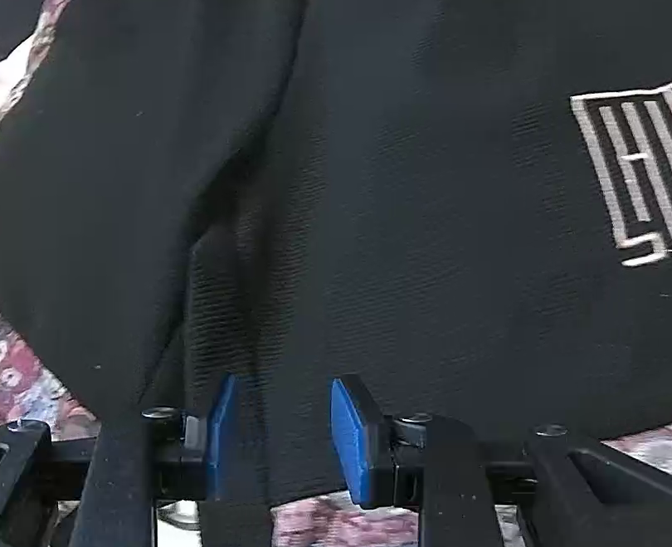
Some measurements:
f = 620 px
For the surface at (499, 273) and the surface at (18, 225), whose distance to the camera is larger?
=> Looks like the surface at (18, 225).
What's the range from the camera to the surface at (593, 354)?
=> That's 19.4 centimeters.
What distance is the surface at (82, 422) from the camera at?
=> Approximately 27.6 centimeters.
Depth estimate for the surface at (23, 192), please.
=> 36.1 centimeters, roughly.
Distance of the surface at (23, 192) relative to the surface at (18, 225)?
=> That's roughly 2.4 centimeters.
